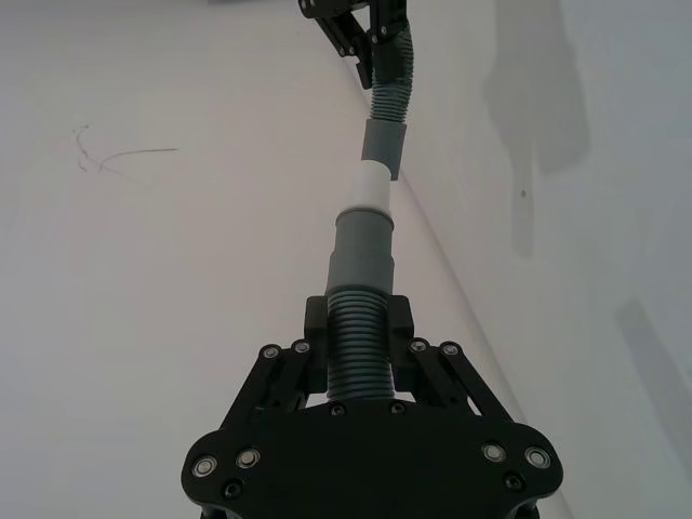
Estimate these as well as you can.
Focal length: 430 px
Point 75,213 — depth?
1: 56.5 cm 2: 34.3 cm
1
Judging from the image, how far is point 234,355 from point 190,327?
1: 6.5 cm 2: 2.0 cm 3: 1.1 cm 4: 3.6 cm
1
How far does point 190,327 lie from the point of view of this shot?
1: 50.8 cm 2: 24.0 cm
1
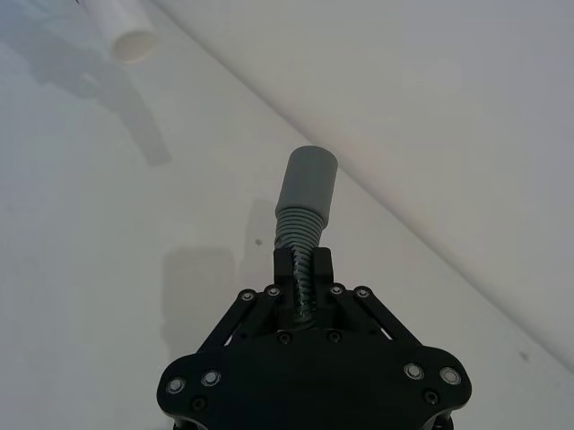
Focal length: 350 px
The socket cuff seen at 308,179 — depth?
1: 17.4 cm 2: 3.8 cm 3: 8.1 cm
1
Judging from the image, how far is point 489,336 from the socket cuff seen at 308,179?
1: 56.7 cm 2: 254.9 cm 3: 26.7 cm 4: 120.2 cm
3
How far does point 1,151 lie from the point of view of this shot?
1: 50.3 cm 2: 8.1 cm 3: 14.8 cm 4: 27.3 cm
4
